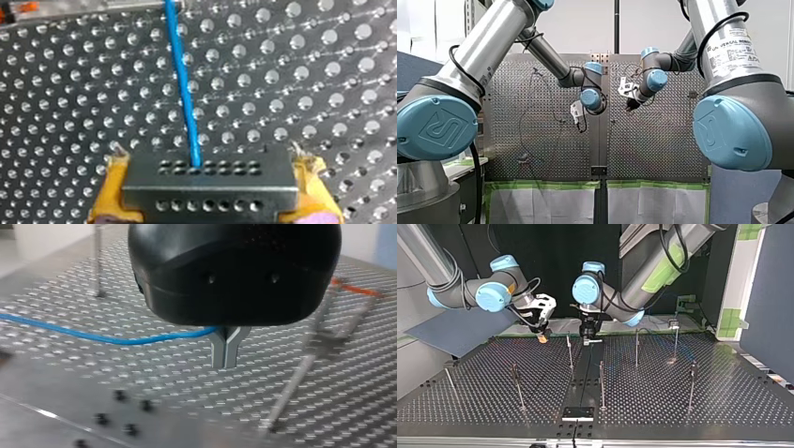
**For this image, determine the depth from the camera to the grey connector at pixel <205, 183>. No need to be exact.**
Looks like 12 cm.

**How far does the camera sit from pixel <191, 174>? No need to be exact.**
The depth is 12 cm.

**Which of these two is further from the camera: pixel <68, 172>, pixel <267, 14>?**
Pixel <68, 172> is further away.

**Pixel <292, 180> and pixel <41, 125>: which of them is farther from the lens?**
The farther one is pixel <41, 125>.

